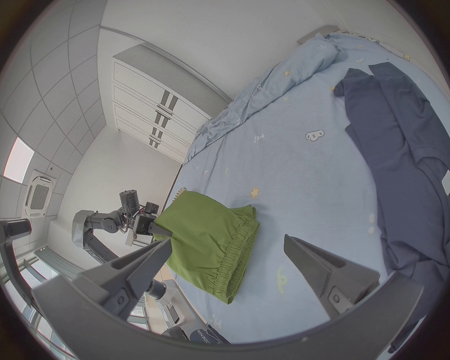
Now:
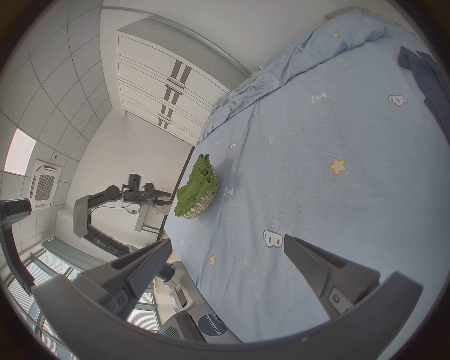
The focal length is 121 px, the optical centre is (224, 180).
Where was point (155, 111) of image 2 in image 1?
[147, 132]
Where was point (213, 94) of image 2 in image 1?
[198, 121]
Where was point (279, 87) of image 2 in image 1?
[240, 124]
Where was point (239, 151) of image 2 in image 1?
[208, 177]
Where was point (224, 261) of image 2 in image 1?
hidden
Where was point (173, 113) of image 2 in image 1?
[163, 135]
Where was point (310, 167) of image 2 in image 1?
[241, 193]
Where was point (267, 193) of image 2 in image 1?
hidden
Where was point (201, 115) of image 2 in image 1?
[187, 138]
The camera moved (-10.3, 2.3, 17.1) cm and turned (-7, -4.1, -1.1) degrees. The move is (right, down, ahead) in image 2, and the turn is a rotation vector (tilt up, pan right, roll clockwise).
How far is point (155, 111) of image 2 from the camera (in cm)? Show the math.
In image 1: (147, 132)
Lens distortion: too large to triangulate
Depth by eye ~ 168.2 cm
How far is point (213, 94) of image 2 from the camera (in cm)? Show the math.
In image 1: (198, 121)
Lens distortion: too large to triangulate
Depth by eye ~ 119.9 cm
